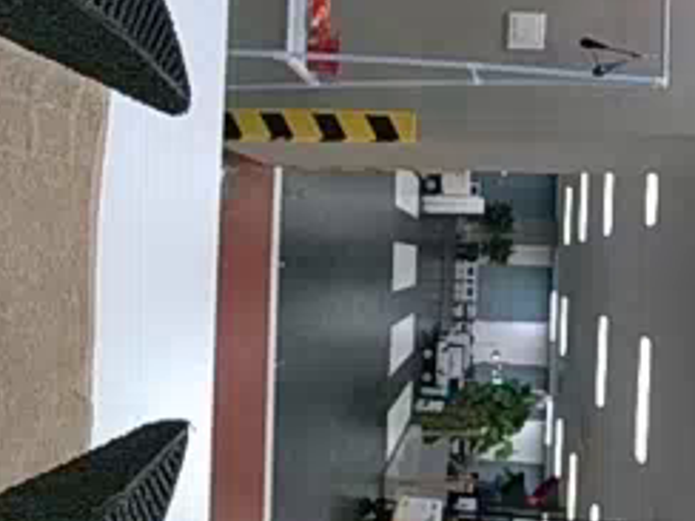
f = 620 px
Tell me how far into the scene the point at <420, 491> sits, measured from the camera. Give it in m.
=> Estimated at 6.352 m.
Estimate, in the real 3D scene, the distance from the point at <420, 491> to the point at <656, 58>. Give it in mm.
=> My estimate is 5414 mm.
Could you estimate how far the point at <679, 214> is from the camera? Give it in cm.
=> 512.8 cm or so.
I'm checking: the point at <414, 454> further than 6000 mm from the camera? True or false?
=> True
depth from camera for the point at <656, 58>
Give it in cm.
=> 189.8 cm, roughly.
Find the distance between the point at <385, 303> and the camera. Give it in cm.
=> I'd say 656.4 cm.
